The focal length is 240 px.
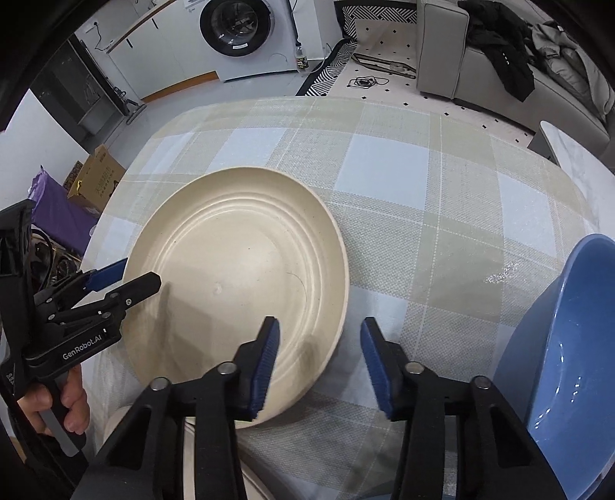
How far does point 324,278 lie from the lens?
16.1 centimetres

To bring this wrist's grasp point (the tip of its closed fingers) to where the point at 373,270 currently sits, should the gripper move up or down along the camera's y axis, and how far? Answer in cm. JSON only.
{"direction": "up", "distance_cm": 3.3}

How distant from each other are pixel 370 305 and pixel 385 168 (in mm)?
119

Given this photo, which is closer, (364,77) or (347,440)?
(347,440)

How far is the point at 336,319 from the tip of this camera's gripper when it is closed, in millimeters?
11

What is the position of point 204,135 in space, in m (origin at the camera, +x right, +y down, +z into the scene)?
(-0.151, -0.171, 0.252)

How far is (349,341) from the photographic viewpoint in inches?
5.88

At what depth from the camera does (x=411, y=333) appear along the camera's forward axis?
0.144 m

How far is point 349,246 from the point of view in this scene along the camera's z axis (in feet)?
0.558

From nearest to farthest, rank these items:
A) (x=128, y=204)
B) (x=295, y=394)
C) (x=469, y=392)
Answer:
1. (x=469, y=392)
2. (x=295, y=394)
3. (x=128, y=204)

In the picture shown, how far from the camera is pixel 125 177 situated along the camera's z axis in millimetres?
269

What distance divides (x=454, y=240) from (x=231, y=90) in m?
1.621

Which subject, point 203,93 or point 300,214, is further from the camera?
point 203,93

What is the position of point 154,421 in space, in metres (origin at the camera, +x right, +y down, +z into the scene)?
(-0.045, 0.043, 0.042)

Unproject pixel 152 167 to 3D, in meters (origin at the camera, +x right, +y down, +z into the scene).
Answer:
(-0.237, -0.139, 0.255)

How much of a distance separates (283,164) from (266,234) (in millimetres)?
75

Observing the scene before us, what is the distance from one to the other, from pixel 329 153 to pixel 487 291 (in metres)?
0.181

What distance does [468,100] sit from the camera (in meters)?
0.762

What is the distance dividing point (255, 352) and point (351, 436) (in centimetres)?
10.6

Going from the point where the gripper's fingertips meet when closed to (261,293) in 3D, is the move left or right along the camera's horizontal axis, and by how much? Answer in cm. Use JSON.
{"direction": "left", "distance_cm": 4.2}

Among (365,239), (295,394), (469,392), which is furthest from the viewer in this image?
(365,239)

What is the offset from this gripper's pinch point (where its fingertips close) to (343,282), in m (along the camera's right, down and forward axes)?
(0.013, -0.026, 0.005)

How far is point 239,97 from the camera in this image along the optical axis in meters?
1.085

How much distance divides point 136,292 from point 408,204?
225 millimetres

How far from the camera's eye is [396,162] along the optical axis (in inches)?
7.47

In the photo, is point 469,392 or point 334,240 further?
point 334,240

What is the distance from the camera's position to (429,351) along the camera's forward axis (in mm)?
138
